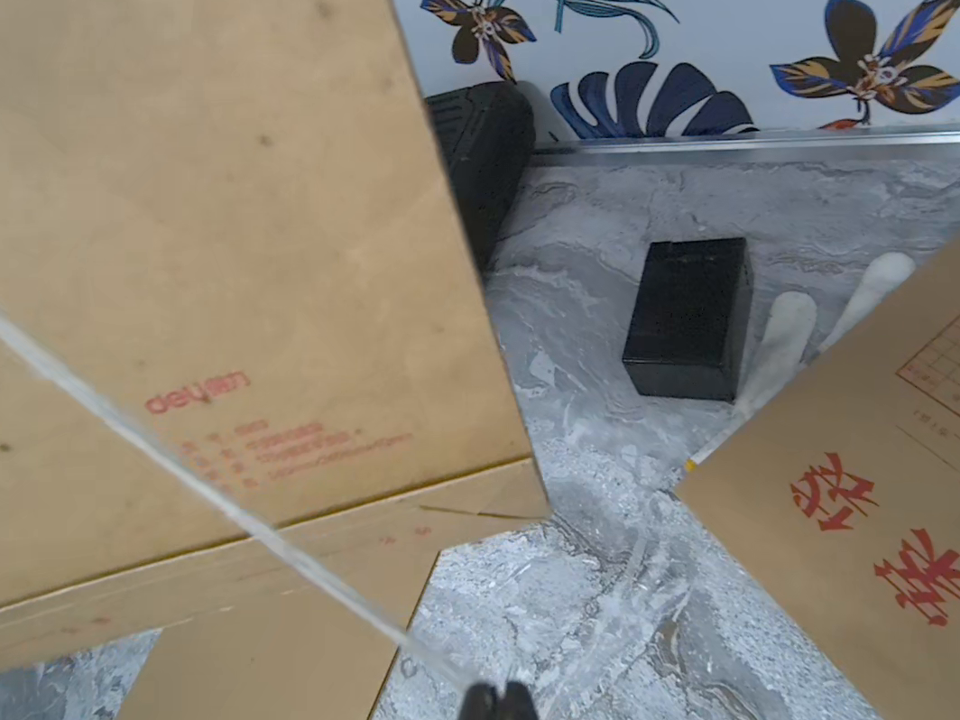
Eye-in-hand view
Operator: How broad is the small black box at (694, 293) in mm?
Robot: Approximately 76 mm.
Operator: What's the range from the camera to the small black box at (694, 293) in mm?
Robot: Approximately 422 mm.
Operator: Could you tell me how long the small black box at (694, 293) is in the real world in mm?
Robot: Approximately 107 mm.
